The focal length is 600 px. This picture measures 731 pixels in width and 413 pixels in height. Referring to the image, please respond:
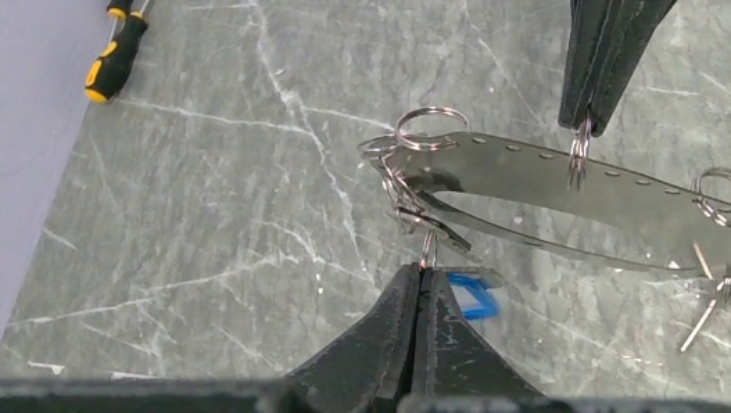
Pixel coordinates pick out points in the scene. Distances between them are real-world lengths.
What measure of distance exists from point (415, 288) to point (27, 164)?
0.600 metres

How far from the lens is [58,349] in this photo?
1.773 ft

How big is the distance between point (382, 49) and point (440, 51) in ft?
0.177

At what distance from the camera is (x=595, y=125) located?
0.485 ft

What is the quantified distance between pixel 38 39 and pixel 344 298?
444 mm

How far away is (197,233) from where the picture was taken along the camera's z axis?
0.504m

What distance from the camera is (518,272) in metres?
0.345

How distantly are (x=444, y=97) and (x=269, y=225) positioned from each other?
0.162m

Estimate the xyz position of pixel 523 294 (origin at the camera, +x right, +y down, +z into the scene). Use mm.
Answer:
(92, 51, 338)

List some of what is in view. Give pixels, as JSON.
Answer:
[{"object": "keyring", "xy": [580, 155]}, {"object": "blue key", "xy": [469, 295]}]

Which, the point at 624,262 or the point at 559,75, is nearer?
the point at 624,262

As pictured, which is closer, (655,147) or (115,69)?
(655,147)

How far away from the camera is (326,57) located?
19.78 inches

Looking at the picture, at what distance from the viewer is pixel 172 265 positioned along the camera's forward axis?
505mm

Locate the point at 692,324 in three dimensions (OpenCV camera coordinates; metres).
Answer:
(0.166, 0.061, 0.284)

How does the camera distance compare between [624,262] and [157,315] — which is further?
[157,315]

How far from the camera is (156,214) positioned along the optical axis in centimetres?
54.0

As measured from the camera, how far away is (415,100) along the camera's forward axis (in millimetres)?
435
